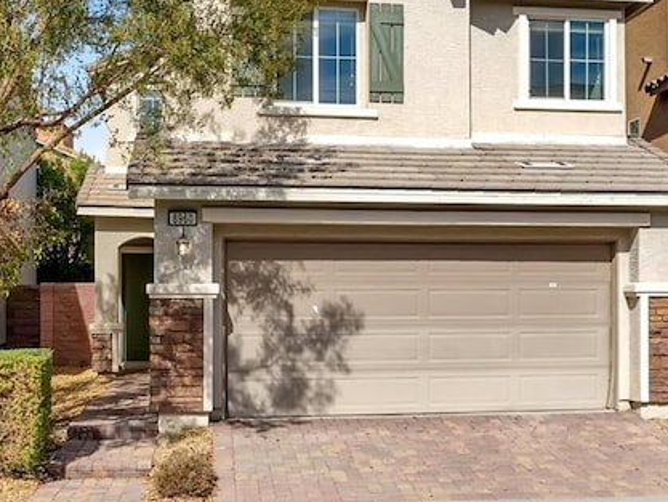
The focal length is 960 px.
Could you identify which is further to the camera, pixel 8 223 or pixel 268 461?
pixel 8 223

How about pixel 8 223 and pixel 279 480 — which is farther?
pixel 8 223

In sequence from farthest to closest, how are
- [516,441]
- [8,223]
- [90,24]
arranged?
[8,223]
[516,441]
[90,24]

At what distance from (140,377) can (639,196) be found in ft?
27.9

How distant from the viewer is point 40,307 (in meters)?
18.9

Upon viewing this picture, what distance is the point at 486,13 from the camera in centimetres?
1357

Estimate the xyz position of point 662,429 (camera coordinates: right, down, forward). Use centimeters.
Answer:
(404, 218, 1179)

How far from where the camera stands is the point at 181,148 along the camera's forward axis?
12.3 metres

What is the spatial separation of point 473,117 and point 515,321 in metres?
2.99

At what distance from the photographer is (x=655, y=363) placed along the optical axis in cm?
1219

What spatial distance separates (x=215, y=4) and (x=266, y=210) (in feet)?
8.61

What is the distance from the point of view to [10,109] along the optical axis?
9410mm

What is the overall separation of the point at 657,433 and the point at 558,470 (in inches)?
79.6

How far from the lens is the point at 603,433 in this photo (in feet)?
38.1

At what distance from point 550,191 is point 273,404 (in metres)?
4.39

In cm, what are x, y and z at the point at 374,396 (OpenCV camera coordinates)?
(52, 187, 1238)

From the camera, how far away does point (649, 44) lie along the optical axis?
20.2 metres

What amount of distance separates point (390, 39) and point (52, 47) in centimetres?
523

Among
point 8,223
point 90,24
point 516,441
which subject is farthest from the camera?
point 8,223

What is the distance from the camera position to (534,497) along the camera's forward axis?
9386 millimetres

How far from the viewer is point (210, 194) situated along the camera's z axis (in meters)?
11.3

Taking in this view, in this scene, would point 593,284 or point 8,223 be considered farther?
point 8,223

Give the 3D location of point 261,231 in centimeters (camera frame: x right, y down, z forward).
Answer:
(-90, -24, 1204)
